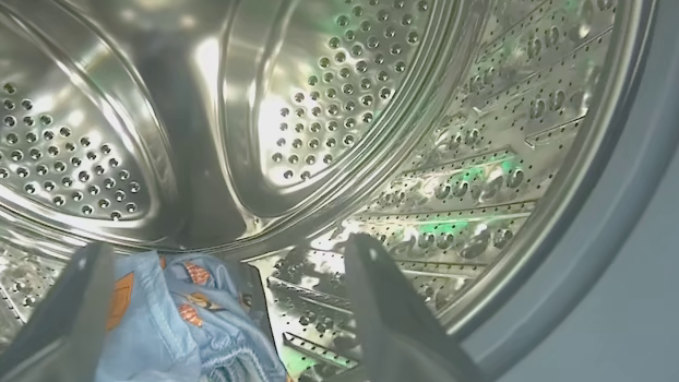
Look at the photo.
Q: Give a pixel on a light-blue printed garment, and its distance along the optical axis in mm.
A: (185, 343), 277 millimetres
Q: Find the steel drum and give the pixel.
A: (14, 103)
